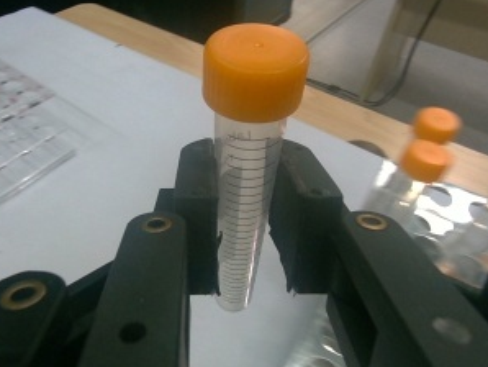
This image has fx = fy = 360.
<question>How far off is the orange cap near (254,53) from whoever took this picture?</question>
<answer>2.5 inches</answer>
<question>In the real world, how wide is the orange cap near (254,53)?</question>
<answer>0.7 inches</answer>
